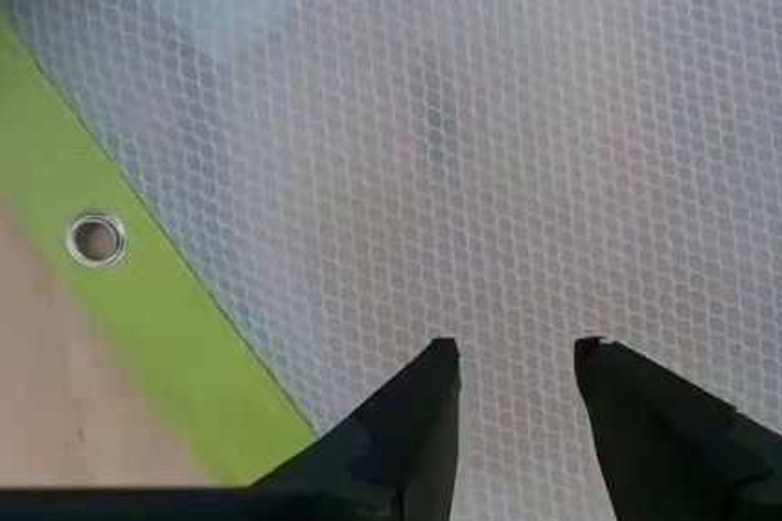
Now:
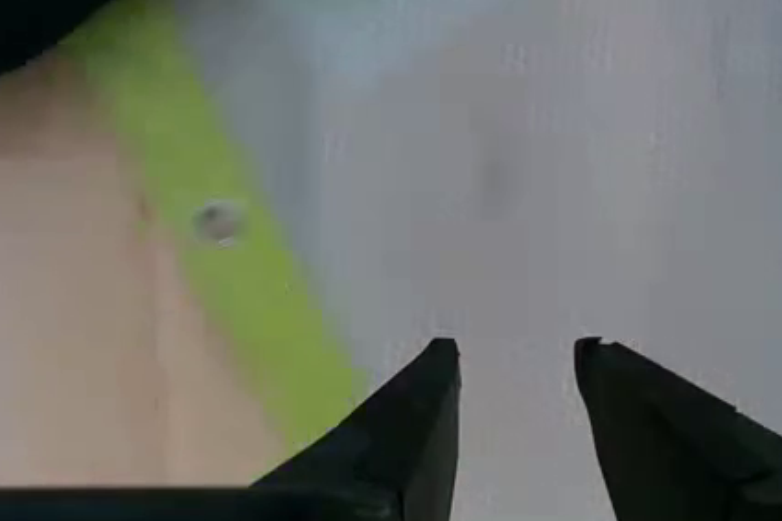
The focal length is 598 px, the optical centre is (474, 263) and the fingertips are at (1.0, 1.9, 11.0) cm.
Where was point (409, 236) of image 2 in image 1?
[333, 230]
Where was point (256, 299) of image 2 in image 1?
[157, 321]
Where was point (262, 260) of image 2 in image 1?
[157, 276]
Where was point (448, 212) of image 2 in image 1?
[378, 198]
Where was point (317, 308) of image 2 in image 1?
[231, 324]
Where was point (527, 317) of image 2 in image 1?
[496, 316]
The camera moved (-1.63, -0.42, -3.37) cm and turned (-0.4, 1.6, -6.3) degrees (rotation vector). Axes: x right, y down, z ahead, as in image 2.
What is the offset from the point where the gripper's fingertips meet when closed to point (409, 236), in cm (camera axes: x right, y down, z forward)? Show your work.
In image 1: (333, 230)
Lens distortion: small
With the camera's turn undone = (333, 230) rotated by (0.4, -1.6, 6.3) degrees = (320, 209)
Parallax in x = 320 - 409 = -89 px
Pixels from centre = 320 - 474 = -154 px
Depth = (focal length * move right - pixels from centre * move ahead) / parallax = (598 * (-1.63) - (-154) * (-3.37)) / (-89) = (-974.74 - 518.98) / (-89) = -1493.72 / (-89) = 16.8 cm
Right of the camera = (x - centre x) * depth / focal length = (409 - 474) * 16.8 / 598 = -1.8 cm
Down from the camera = (y - centre y) * depth / focal length = (236 - 263) * 16.8 / 598 = -0.8 cm
Offset = (right, down, depth) - fingertips = (-1.8, -0.8, 16.8) - (1.0, 1.9, 11.0) = (-2.8, -2.7, 5.8) cm
Would the fingertips close on that exact spot? no
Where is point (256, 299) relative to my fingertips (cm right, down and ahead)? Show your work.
In image 1: (157, 321)
Lens distortion: small
With the camera's turn undone = (157, 321) rotated by (0.4, -1.6, 6.3) degrees = (131, 281)
Parallax in x = 131 - 256 = -125 px
Pixels from centre = 131 - 474 = -343 px
Depth = (focal length * move right - pixels from centre * move ahead) / parallax = (598 * (-1.63) - (-343) * (-3.37)) / (-125) = (-974.74 - 1155.91) / (-125) = -2130.65 / (-125) = 17.0 cm
Right of the camera = (x - centre x) * depth / focal length = (256 - 474) * 17.0 / 598 = -6.2 cm
Down from the camera = (y - centre y) * depth / focal length = (299 - 263) * 17.0 / 598 = 1.0 cm
Offset = (right, down, depth) - fingertips = (-6.2, 1.0, 17.0) - (1.0, 1.9, 11.0) = (-7.2, -0.9, 6.0) cm
Would the fingertips close on that exact spot? no
